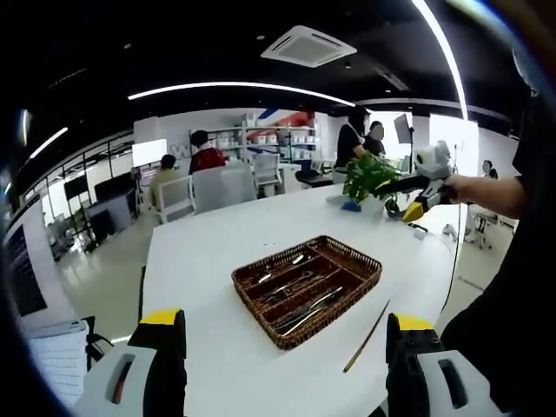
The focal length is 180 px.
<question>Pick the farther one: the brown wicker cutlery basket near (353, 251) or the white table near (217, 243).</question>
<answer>The white table</answer>
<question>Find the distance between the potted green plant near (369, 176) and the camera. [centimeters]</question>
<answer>~79.1 centimeters</answer>
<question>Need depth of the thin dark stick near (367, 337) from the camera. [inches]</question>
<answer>~12.1 inches</answer>
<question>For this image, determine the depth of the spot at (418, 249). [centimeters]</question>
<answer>~58.9 centimeters</answer>
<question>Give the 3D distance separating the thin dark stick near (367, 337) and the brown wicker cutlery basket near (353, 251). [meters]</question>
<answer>~0.283 meters</answer>
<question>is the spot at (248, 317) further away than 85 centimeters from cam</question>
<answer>No</answer>
